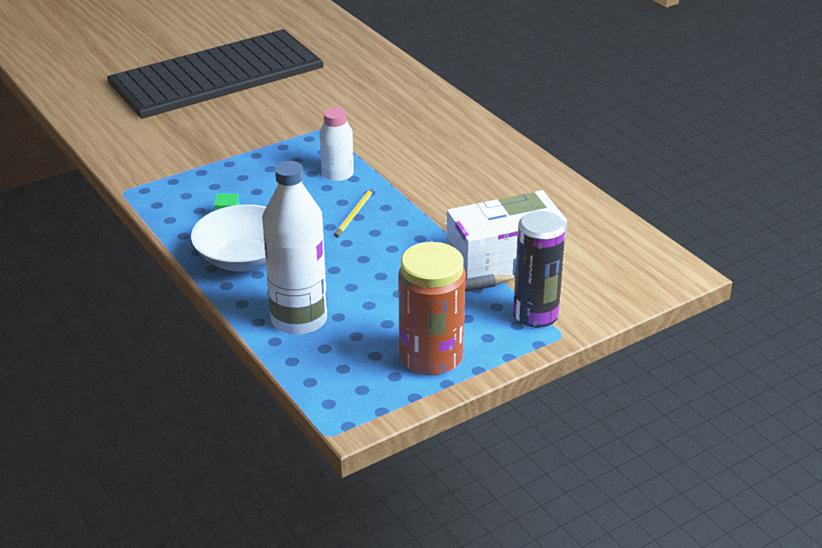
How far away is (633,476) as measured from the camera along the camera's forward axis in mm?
2218

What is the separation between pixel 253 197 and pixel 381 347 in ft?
1.169

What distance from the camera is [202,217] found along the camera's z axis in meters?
1.641

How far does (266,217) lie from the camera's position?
144.1 centimetres

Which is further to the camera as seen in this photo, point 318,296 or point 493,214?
point 493,214

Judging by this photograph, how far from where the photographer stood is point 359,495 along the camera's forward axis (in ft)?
7.168

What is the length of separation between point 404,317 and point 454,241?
20.9cm

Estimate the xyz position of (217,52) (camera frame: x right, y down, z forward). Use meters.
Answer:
(-0.300, -0.343, 2.045)

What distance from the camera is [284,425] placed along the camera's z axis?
2320 mm

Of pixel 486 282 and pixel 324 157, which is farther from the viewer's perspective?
pixel 324 157

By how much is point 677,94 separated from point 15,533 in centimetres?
194.4

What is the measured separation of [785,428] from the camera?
7.580ft

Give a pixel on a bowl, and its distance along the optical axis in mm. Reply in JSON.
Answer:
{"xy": [232, 237], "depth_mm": 1658}

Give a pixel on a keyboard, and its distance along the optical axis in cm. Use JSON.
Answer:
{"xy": [213, 73], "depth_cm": 199.2}

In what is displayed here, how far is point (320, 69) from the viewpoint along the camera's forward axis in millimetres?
2033

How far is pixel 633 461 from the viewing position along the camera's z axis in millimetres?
2247

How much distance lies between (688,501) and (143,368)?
39.86 inches

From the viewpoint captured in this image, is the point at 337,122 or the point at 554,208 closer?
the point at 554,208

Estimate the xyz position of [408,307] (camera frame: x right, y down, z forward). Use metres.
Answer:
(-0.003, 0.036, 1.405)
